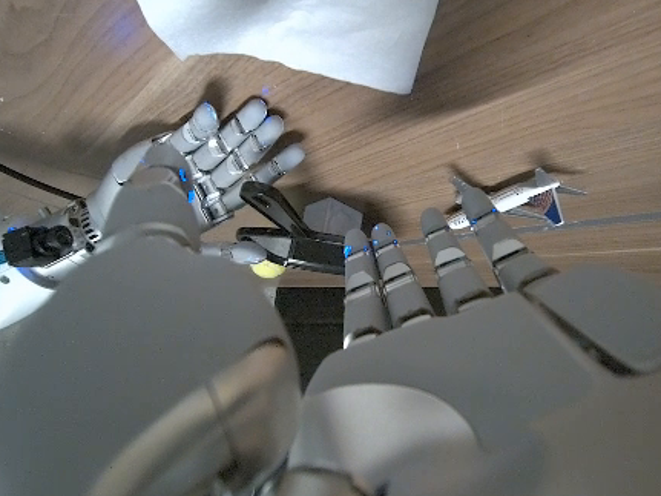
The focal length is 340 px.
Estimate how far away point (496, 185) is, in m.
0.314
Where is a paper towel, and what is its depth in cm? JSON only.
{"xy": [327, 14], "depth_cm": 18.1}
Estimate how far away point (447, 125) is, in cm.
24.9
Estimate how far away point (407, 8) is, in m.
0.168
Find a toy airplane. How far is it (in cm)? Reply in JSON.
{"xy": [531, 191], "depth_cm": 27.5}
